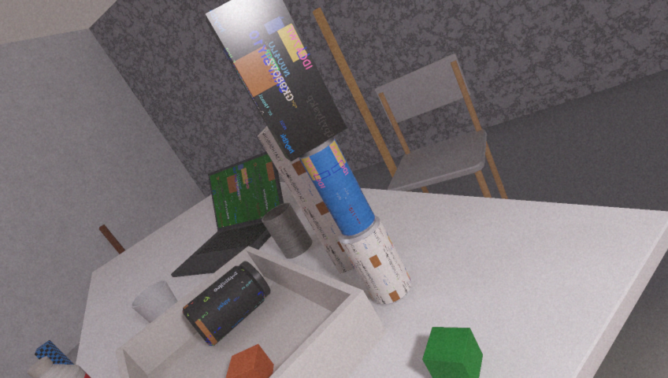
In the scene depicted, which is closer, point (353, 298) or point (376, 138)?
point (353, 298)

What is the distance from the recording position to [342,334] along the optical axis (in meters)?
0.46

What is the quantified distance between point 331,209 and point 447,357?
0.727 ft

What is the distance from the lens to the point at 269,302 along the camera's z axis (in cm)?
70.3

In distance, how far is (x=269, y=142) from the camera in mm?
589

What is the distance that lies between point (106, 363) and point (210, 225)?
2.098 feet

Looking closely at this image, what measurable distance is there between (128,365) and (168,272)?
0.57 metres

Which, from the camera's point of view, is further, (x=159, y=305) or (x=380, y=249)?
(x=159, y=305)

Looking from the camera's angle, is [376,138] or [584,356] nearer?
[584,356]

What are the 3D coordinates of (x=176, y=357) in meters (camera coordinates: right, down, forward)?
(-0.295, 0.314, 0.693)

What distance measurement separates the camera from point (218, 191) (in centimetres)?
123.9

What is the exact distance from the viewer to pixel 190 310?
0.63 m

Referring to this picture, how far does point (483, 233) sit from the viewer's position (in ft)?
1.91

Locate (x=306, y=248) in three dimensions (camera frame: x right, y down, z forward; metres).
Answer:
(-0.061, 0.133, 0.829)

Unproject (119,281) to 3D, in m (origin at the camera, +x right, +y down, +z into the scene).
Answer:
(-0.774, 0.334, 1.339)

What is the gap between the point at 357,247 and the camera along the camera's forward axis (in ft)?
1.66

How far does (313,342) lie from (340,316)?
0.04 metres

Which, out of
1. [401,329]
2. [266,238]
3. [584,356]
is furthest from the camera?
[266,238]

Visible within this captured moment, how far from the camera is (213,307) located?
0.64m

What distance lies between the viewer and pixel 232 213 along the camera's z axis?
120.0 cm

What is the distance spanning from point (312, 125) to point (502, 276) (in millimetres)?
315

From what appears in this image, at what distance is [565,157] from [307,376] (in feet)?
7.19

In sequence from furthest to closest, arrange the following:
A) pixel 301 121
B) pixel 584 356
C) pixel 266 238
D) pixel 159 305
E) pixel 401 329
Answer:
pixel 266 238 > pixel 159 305 > pixel 401 329 > pixel 301 121 > pixel 584 356
